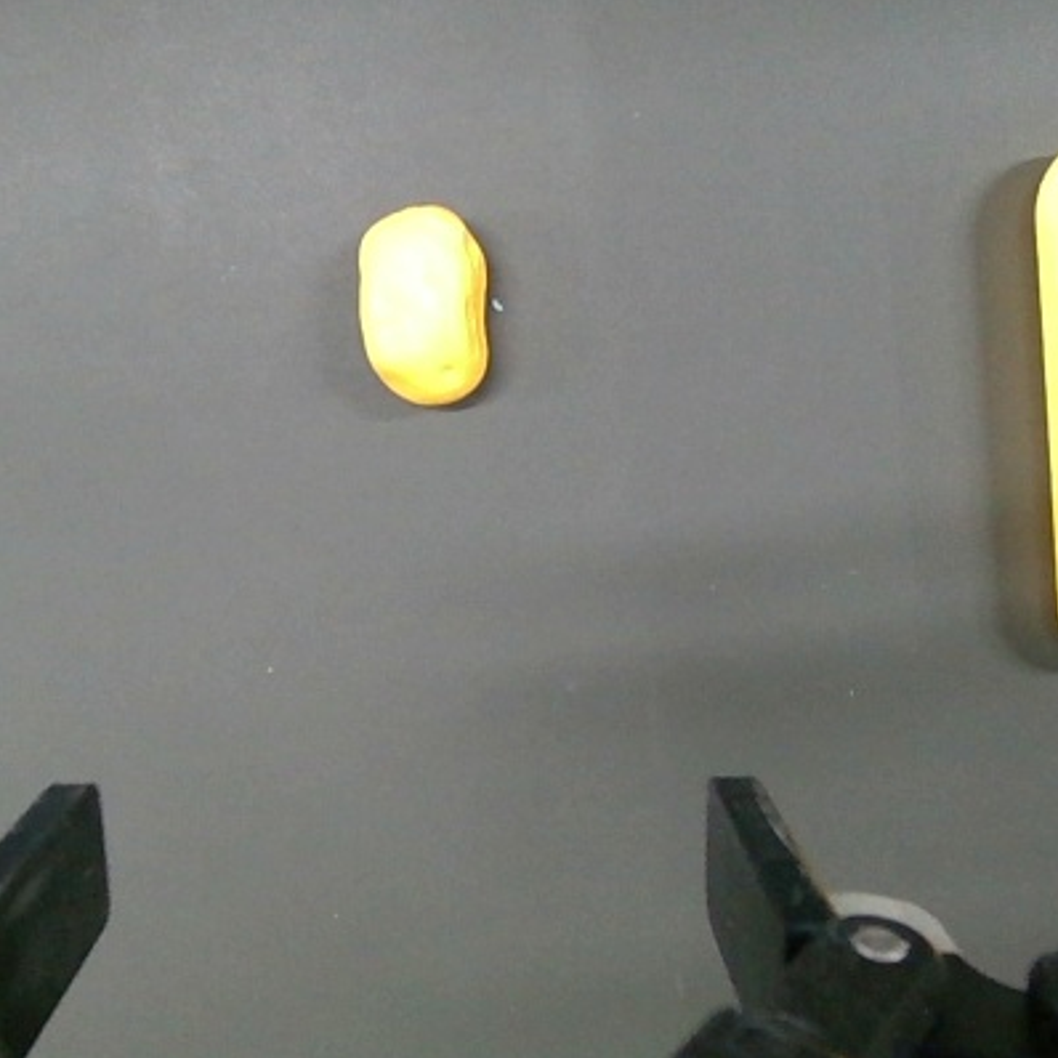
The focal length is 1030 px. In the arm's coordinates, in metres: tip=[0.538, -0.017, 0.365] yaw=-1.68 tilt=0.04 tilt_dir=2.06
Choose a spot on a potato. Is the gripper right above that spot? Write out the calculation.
Potato: pixel (421, 259)
Where the gripper would land: (476, 501)
Gap right in the image: about -0.022 m
Gap up in the image: about 0.118 m
Image right, in the arm's axes = (cos(yaw), sin(yaw)) = (cos(-1.68), sin(-1.68)) = (-0.109, -0.994)
Image up, in the arm's axes = (-sin(yaw), cos(yaw)) = (0.994, -0.109)
Move = gap right * image right + gap up * image up = -0.022 * (-0.109, -0.994) + 0.118 * (0.994, -0.109) = (0.120, 0.009) m
New position = tip + move = (0.538, -0.017) + (0.120, 0.009) = (0.658, -0.008) m
Length of the move = sqrt(0.120^2 + 0.009^2) = 0.120 m
Lined up (within 0.02 m)? 0.120 >= 0.02, so no
